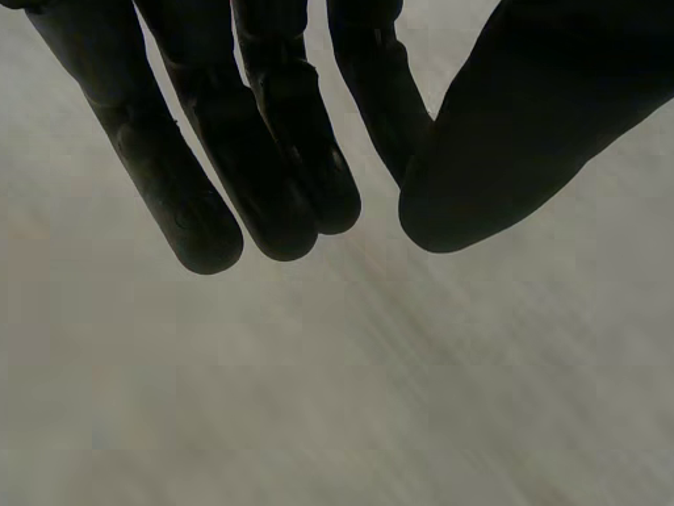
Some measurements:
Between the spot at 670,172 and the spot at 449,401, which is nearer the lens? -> Closer: the spot at 449,401
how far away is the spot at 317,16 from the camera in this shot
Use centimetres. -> Estimated at 74.6 centimetres.
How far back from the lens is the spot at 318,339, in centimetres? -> About 61.4 centimetres from the camera.
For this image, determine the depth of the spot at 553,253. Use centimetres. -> The spot at 553,253 sits about 67.2 centimetres away.
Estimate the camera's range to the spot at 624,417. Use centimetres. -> Roughly 61.4 centimetres.
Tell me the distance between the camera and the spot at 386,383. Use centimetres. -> Close to 60.5 centimetres.
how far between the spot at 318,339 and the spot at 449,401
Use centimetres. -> Roughly 17.2 centimetres in a straight line.
